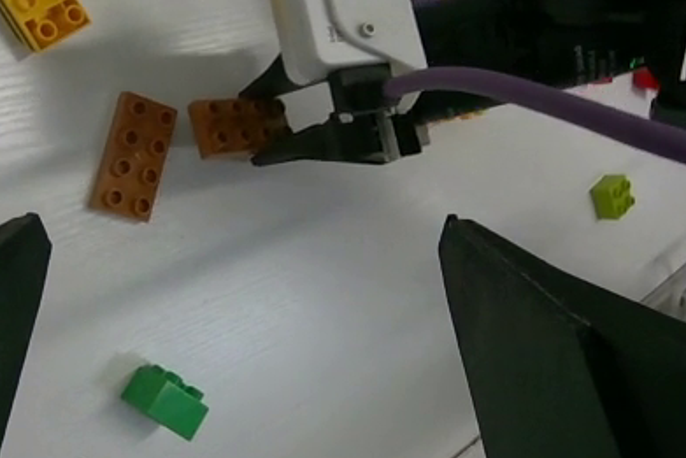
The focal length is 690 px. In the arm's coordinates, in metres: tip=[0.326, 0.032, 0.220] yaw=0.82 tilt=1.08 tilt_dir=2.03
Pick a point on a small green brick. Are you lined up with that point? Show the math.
Small green brick: pixel (157, 392)
Where the gripper would land if lowered vertically: (10, 225)
Offset right in the picture ≈ 0.067 m
Offset up in the picture ≈ -0.084 m
Picture right, in the arm's axes = (cos(yaw), sin(yaw)) = (cos(0.82), sin(0.82)) = (0.682, 0.731)
Picture up, in the arm's axes = (-sin(yaw), cos(yaw)) = (-0.731, 0.682)
Move = offset right × picture right + offset up × picture up = 0.067 × (0.682, 0.731) + (-0.084) × (-0.731, 0.682) = (0.107, -0.008) m
New position = tip + move = (0.326, 0.032) + (0.107, -0.008) = (0.433, 0.024) m
Distance to move = √(0.107² + (-0.008)²) = 0.107 m
Lined up (within 0.02 m)? 0.107 ≥ 0.02, so no
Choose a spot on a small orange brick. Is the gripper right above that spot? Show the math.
Small orange brick: pixel (137, 143)
Where the gripper would land if lowered vertically: (10, 225)
Offset right in the picture ≈ 0.061 m
Offset up in the picture ≈ 0.042 m
Picture right, in the arm's axes = (cos(yaw), sin(yaw)) = (cos(0.82), sin(0.82)) = (0.682, 0.731)
Picture up, in the arm's axes = (-sin(yaw), cos(yaw)) = (-0.731, 0.682)
Move = offset right × picture right + offset up × picture up = 0.061 × (0.682, 0.731) + 0.042 × (-0.731, 0.682) = (0.011, 0.073) m
New position = tip + move = (0.326, 0.032) + (0.011, 0.073) = (0.337, 0.105) m
Distance to move = √(0.011² + 0.073²) = 0.074 m
Lined up (within 0.02 m)? 0.074 ≥ 0.02, so no
